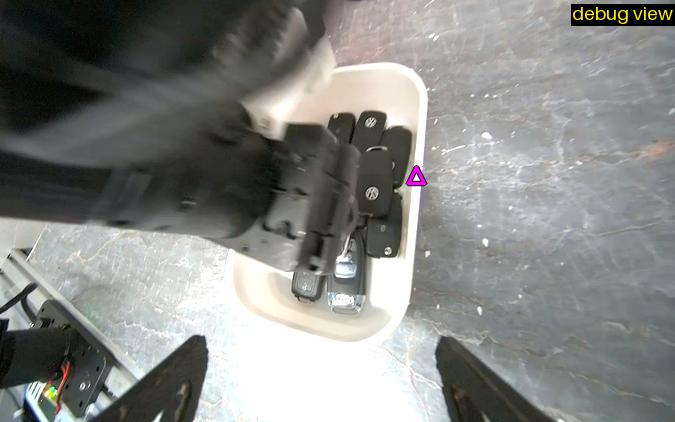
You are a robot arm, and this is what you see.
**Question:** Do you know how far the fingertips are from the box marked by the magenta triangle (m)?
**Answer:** It measures 0.142 m.

